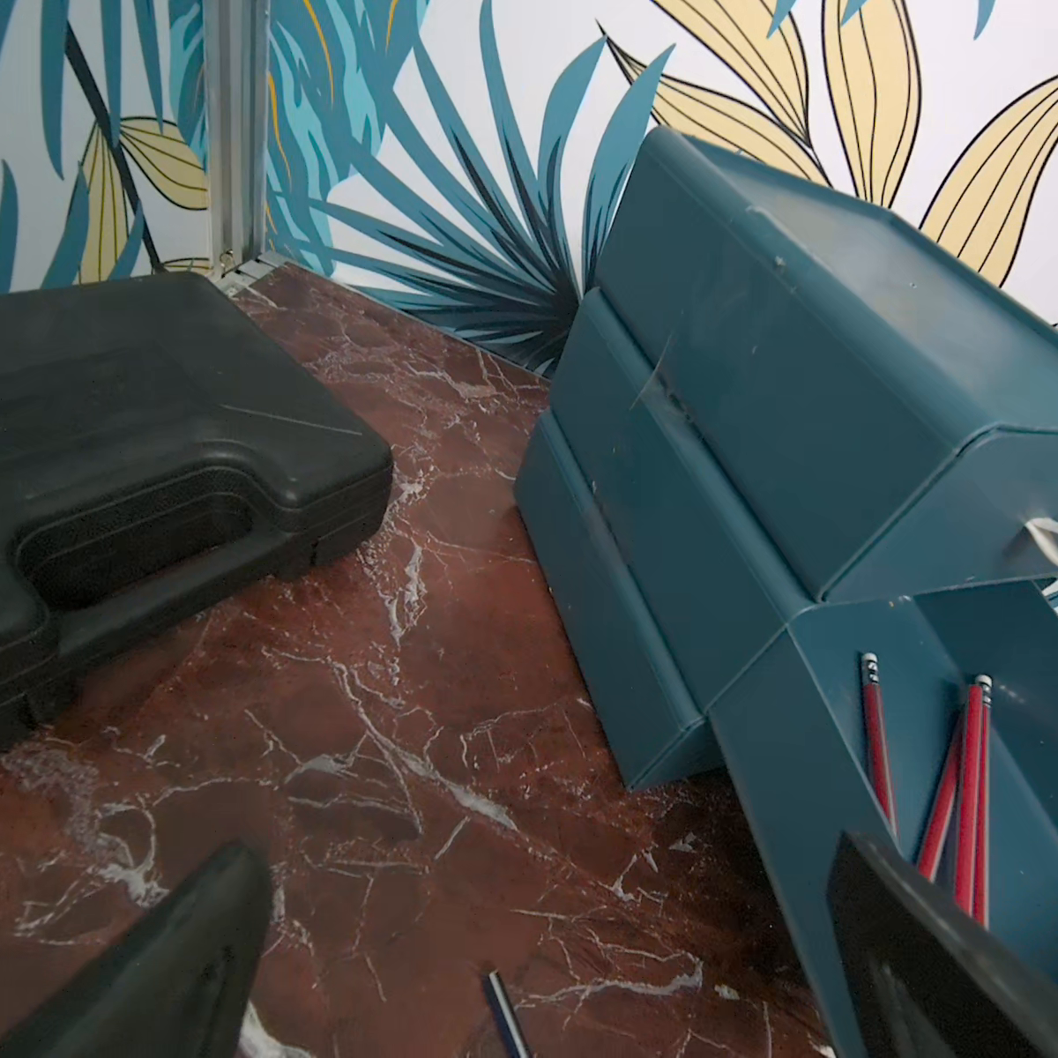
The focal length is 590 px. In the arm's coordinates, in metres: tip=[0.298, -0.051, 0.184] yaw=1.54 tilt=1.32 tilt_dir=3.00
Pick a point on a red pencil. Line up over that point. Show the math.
Red pencil: pixel (870, 663)
Where the gripper would land: (354, 1052)
Offset right in the picture ~ 0.207 m
Offset up in the picture ~ 0.139 m
Picture right, in the arm's axes = (cos(yaw), sin(yaw)) = (cos(1.54), sin(1.54)) = (0.031, 1.000)
Picture up, in the arm's axes = (-sin(yaw), cos(yaw)) = (-1.000, 0.031)
Move = offset right * picture right + offset up * picture up = 0.207 * (0.031, 1.000) + 0.139 * (-1.000, 0.031) = (-0.133, 0.211) m
Target = tip + move = (0.298, -0.051) + (-0.133, 0.211) = (0.165, 0.160) m
Distance to move = sqrt((-0.133)**2 + 0.211**2) = 0.249 m
Lined up to begin with (within 0.02 m)? 0.249 >= 0.02, so no
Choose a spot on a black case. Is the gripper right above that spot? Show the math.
Black case: pixel (0, 479)
Where the gripper would land: (354, 1052)
Offset right in the picture ~ -0.178 m
Offset up in the picture ~ 0.144 m
Picture right, in the arm's axes = (cos(yaw), sin(yaw)) = (cos(1.54), sin(1.54)) = (0.031, 1.000)
Picture up, in the arm's axes = (-sin(yaw), cos(yaw)) = (-1.000, 0.031)
Move = offset right * picture right + offset up * picture up = -0.178 * (0.031, 1.000) + 0.144 * (-1.000, 0.031) = (-0.150, -0.174) m
Target = tip + move = (0.298, -0.051) + (-0.150, -0.174) = (0.148, -0.225) m
Distance to move = sqrt((-0.150)**2 + (-0.174)**2) = 0.230 m
Lined up (within 0.02 m)? 0.230 >= 0.02, so no
